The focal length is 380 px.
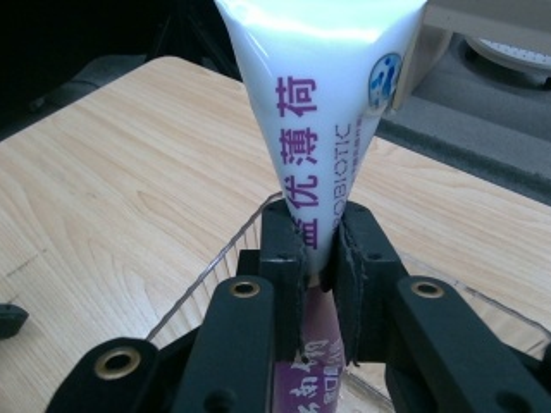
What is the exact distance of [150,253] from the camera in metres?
0.27

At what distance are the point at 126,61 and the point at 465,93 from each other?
140.7 cm

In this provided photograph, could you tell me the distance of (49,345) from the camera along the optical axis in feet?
0.76

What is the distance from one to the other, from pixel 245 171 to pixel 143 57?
61.29 inches

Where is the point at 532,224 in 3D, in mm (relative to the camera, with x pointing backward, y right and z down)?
(-289, 202, 14)

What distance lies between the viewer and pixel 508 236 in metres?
0.28

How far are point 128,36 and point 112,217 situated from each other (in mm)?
1543

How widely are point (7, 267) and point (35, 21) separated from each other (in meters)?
1.36

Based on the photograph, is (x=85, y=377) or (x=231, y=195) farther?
(x=231, y=195)

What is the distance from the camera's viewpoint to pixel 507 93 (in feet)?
4.74

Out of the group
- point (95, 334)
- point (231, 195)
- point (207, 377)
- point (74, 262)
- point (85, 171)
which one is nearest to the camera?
point (207, 377)

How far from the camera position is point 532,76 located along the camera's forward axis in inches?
59.92

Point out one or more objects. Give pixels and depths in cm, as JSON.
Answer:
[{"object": "white tube", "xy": [321, 112], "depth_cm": 7.0}]

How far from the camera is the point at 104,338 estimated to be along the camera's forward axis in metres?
0.23

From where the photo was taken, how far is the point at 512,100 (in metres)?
1.42

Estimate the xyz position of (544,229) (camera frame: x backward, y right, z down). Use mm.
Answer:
(-285, 209, 18)

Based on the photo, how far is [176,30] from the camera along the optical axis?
1312 mm

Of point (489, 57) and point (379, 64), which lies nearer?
point (379, 64)
